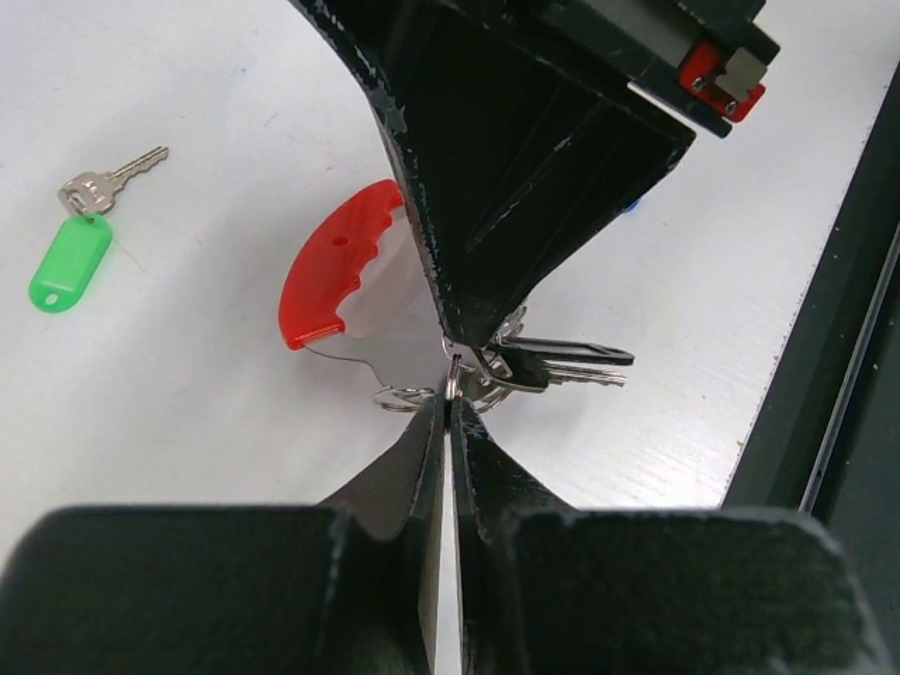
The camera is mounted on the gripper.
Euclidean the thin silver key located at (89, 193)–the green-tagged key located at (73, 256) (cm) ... 3.5
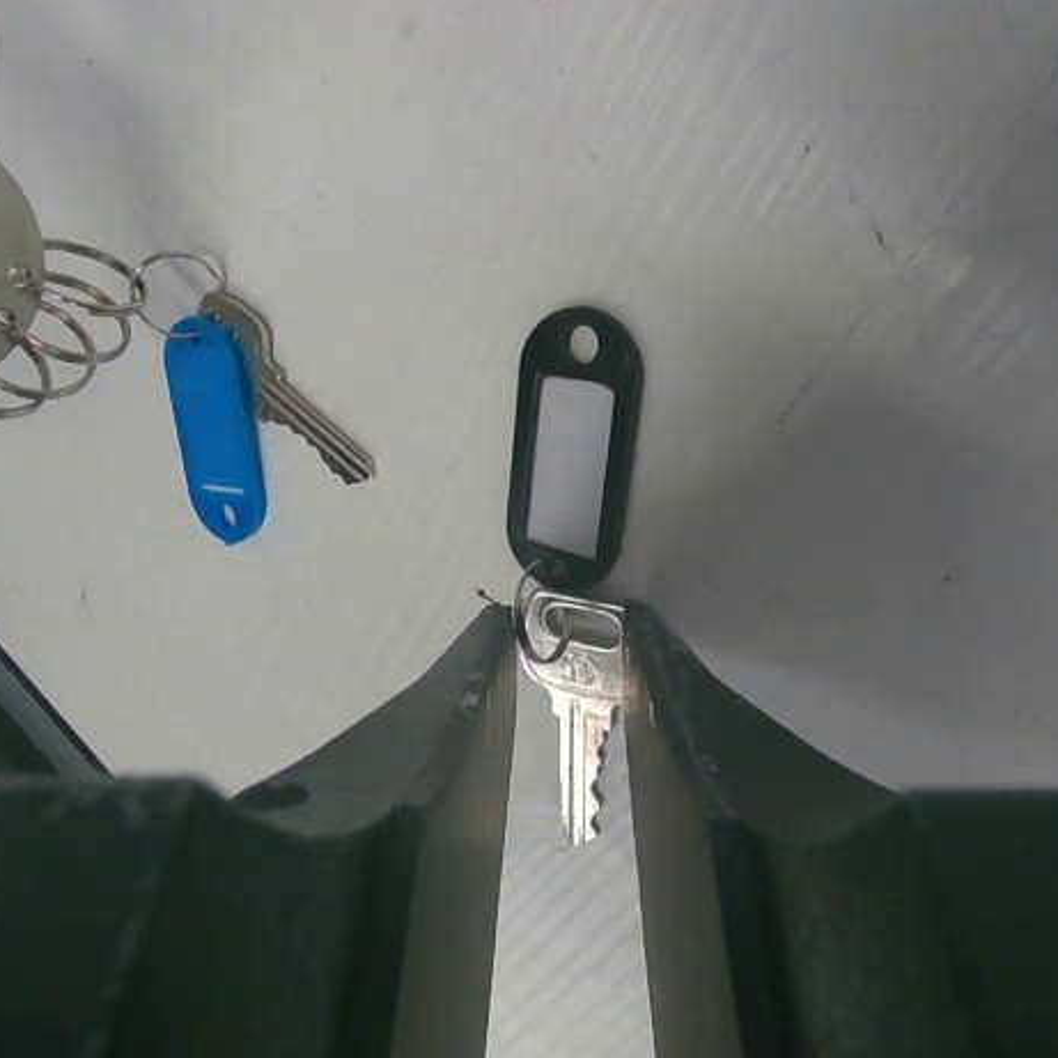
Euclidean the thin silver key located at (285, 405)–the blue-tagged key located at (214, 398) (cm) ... 1.7
